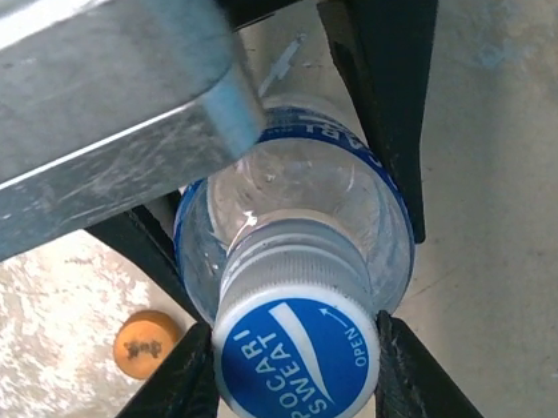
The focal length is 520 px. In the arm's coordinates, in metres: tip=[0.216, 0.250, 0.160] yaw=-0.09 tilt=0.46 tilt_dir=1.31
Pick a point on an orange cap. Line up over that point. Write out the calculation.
Orange cap: at (149, 334)
Where the gripper would land: (298, 346)
Offset right in the picture ≈ -0.058 m
Offset up in the picture ≈ -0.048 m, ignoring height (the point only appears above the landing spot because of the viewpoint)
Picture right, in the arm's axes = (cos(yaw), sin(yaw)) = (cos(-0.09), sin(-0.09)) = (0.996, -0.090)
Picture up, in the arm's axes = (-sin(yaw), cos(yaw)) = (0.090, 0.996)
Move = offset right × picture right + offset up × picture up = -0.058 × (0.996, -0.090) + (-0.048) × (0.090, 0.996) = (-0.062, -0.043) m
Target = tip + move = (0.216, 0.250) + (-0.062, -0.043) = (0.154, 0.207) m
Distance to move = √((-0.062)² + (-0.043)²) = 0.075 m
Already lined up (within 0.02 m)? 0.075 ≥ 0.02, so no
